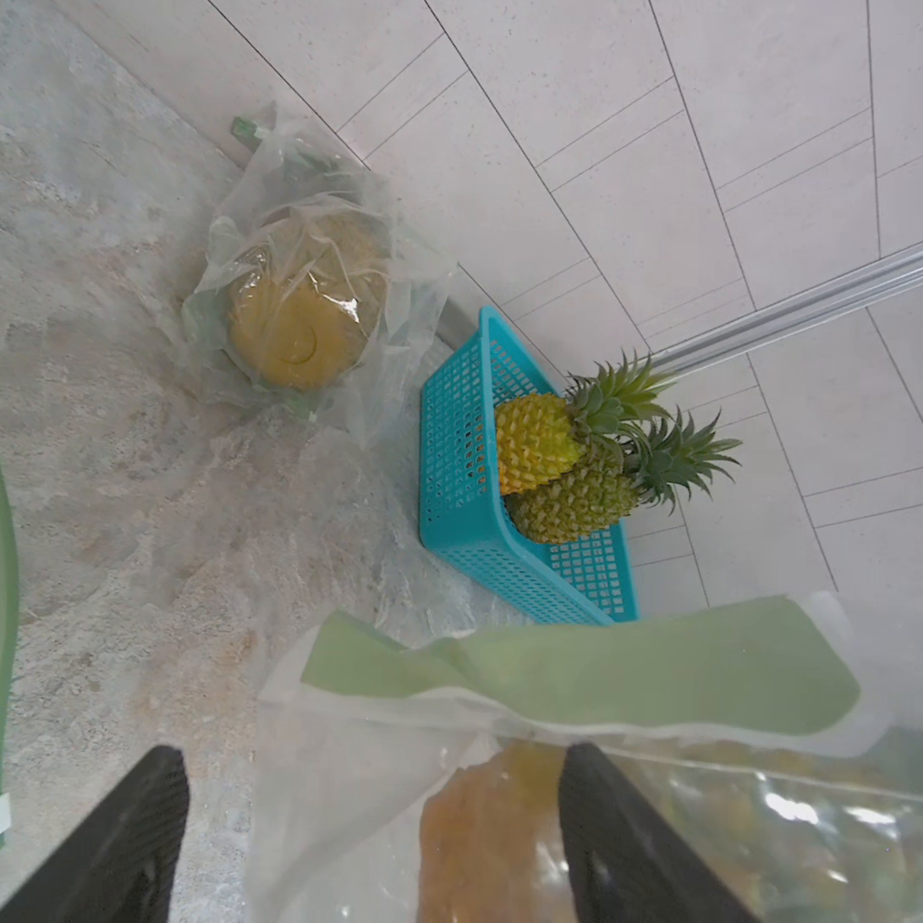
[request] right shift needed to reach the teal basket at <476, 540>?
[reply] yes
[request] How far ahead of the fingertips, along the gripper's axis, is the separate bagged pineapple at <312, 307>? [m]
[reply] The forward offset of the separate bagged pineapple at <312, 307> from the gripper's fingertips along the gripper's pointing direction is 0.291 meters.
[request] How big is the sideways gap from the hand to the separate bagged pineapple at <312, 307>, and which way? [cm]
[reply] The arm's lateral step to align the jaws with the separate bagged pineapple at <312, 307> is 4.1 centimeters left.
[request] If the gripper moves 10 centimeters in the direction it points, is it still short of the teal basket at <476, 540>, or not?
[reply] yes
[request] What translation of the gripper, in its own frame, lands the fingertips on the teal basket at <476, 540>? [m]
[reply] Measured from the fingertips in the gripper frame, the teal basket at <476, 540> lies 0.085 meters right, 0.204 meters down and 0.334 meters forward.
